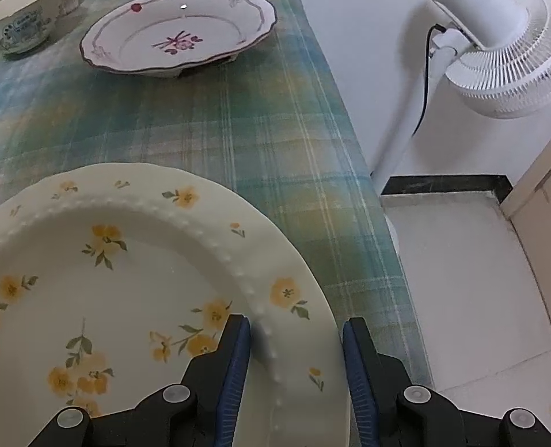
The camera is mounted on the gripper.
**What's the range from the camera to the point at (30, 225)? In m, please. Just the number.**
0.142

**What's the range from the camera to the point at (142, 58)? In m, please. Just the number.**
0.279

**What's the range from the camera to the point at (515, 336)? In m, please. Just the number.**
0.889

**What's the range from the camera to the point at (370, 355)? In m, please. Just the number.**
0.093

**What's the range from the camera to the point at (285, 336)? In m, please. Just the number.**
0.116

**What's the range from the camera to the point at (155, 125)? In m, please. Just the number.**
0.239

